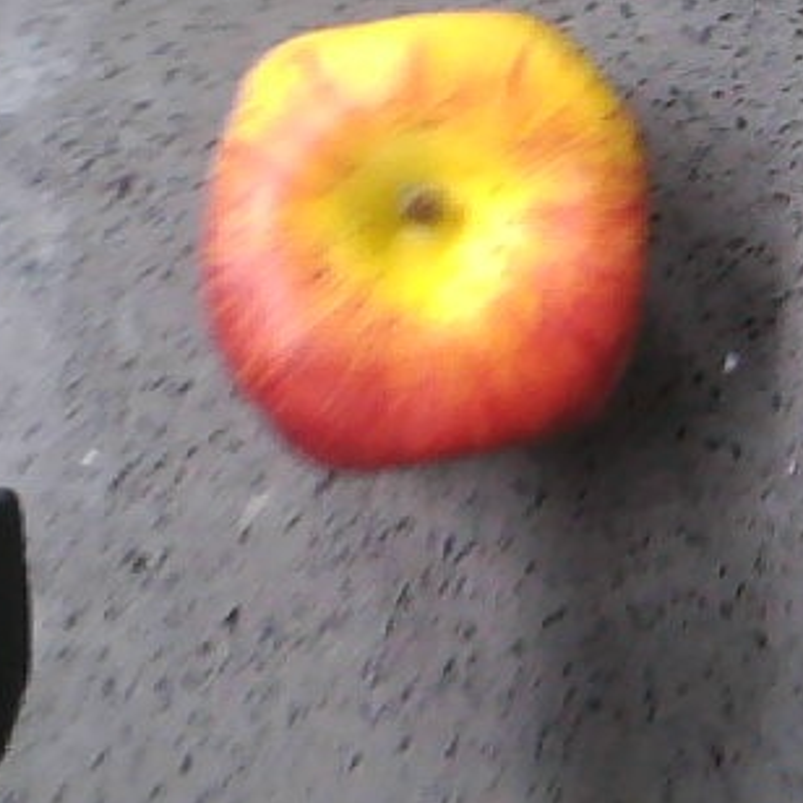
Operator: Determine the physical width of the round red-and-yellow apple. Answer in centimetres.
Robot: 6.3 centimetres
